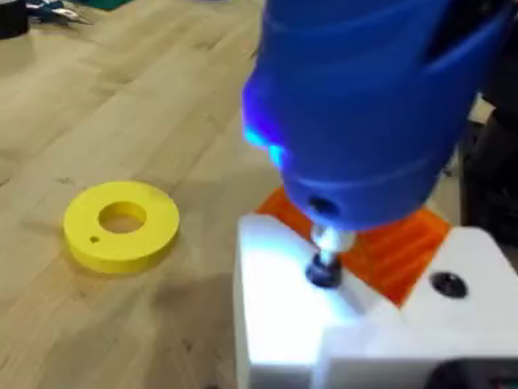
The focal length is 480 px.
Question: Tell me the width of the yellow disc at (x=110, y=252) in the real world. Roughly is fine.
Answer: approximately 9 centimetres

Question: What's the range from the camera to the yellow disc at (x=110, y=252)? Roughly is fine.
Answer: approximately 35 centimetres

